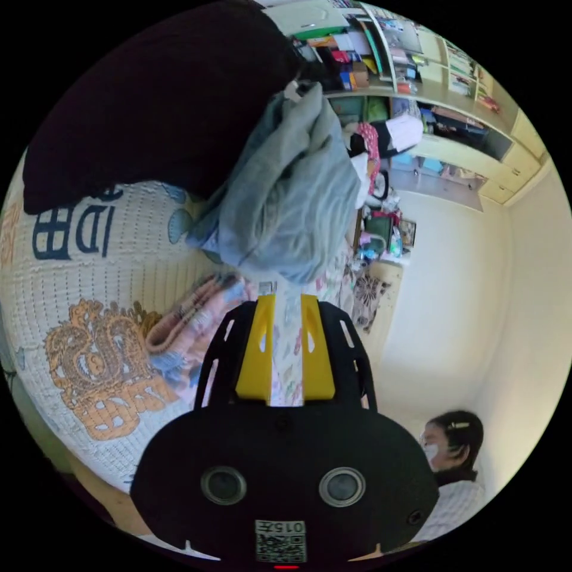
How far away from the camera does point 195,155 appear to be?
9.2 centimetres

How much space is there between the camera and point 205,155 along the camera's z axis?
10.0 centimetres

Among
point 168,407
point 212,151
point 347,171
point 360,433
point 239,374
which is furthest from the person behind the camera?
point 347,171

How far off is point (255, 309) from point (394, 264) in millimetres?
1834

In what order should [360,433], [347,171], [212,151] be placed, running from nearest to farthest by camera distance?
[360,433] < [212,151] < [347,171]

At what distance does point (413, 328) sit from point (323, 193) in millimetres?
1898

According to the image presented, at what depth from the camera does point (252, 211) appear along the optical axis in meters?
0.099

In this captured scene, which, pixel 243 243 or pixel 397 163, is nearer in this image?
pixel 243 243

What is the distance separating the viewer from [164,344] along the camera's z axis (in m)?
0.126

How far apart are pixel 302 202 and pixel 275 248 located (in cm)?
4.4

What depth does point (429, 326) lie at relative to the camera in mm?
1402

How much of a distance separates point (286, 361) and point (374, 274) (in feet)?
4.744

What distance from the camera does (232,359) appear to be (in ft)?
0.238

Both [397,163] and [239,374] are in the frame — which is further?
[397,163]

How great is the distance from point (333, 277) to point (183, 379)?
2.454 feet

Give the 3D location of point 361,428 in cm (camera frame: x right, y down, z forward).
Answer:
(2.5, 4.7, 4.2)

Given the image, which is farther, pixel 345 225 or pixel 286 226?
pixel 345 225

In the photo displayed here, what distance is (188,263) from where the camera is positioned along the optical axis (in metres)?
0.154

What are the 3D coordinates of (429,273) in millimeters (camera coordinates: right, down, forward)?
(1505, -197, 1392)

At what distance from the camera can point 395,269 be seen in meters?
1.505

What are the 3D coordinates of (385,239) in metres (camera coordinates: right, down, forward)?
(0.872, -0.467, 1.297)

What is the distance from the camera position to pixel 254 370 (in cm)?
6.9

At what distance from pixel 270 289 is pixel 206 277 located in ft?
0.457
